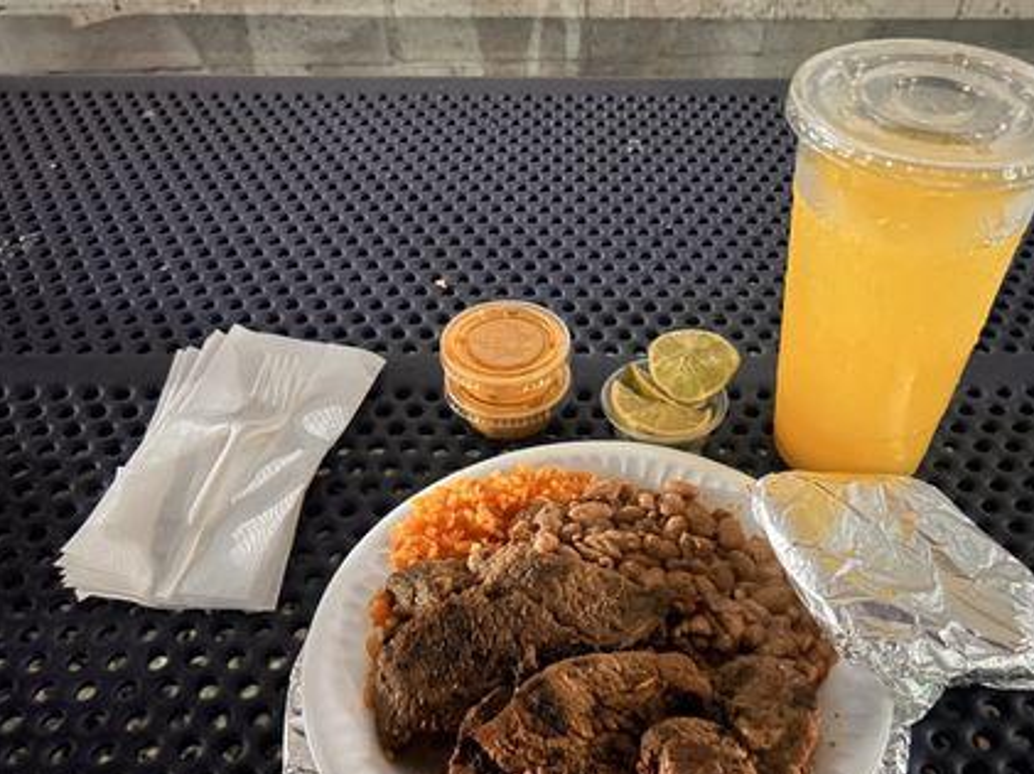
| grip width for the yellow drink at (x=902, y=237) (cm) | 8.5 |
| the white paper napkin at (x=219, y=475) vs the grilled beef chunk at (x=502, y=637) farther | white paper napkin |
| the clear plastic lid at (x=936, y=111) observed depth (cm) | 50.9 |
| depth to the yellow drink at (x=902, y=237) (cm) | 51.4 |
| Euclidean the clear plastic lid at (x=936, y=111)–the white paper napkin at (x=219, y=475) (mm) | 328 |
